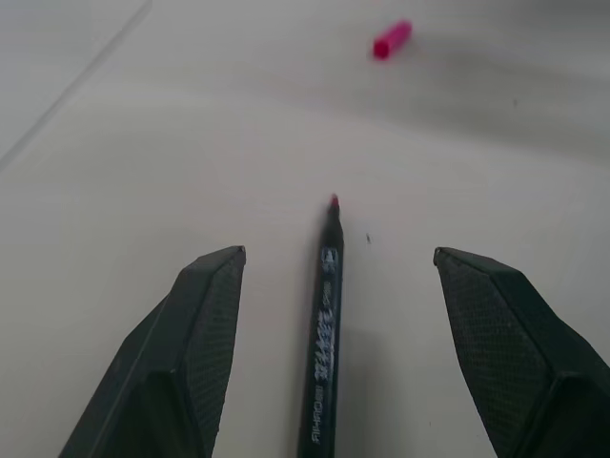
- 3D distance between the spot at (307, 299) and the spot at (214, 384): 69 millimetres
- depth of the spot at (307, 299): 139 millimetres
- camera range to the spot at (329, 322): 124 millimetres
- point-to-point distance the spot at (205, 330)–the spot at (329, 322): 62 millimetres
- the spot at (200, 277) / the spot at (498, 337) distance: 59 millimetres
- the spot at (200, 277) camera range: 76 millimetres
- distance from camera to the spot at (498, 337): 71 millimetres
